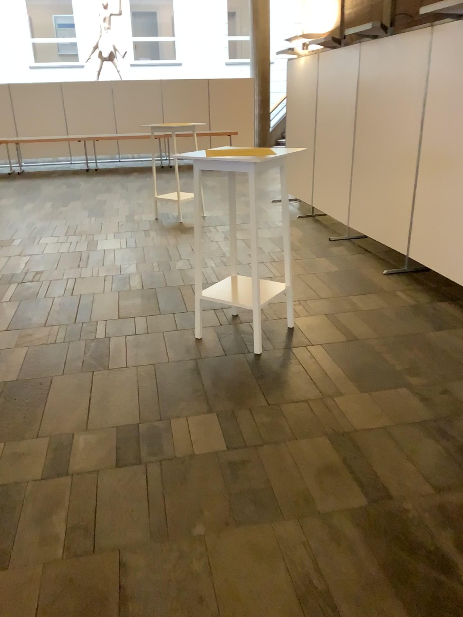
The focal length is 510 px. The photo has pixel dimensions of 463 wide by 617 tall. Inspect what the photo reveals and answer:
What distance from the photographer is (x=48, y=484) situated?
215 cm

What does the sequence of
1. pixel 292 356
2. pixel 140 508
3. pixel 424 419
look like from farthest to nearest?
1. pixel 292 356
2. pixel 424 419
3. pixel 140 508

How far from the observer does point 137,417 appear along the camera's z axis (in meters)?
2.59

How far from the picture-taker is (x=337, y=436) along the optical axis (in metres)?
2.40

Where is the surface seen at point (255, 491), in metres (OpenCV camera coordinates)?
(0.09, 0.75, 2.08)

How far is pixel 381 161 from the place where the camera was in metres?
4.77

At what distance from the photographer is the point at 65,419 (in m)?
2.57

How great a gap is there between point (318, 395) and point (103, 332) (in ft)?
5.23

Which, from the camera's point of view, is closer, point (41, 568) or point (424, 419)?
point (41, 568)

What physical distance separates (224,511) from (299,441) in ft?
1.80

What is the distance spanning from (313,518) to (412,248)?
3057 millimetres

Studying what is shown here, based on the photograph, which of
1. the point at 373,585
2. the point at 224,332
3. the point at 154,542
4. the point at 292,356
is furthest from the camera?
the point at 224,332

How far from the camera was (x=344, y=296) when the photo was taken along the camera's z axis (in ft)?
13.3

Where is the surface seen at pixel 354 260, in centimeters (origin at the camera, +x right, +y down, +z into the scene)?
(117, -45, 493)

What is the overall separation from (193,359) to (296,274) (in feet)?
5.84

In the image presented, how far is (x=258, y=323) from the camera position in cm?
313

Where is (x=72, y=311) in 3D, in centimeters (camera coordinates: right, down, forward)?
(-122, 3, 391)

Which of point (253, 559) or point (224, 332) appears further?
point (224, 332)

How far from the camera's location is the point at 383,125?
4660 mm

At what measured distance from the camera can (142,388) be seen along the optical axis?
2.85m

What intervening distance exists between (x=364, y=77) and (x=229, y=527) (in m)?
4.51

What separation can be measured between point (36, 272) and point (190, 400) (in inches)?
107

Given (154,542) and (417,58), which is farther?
(417,58)
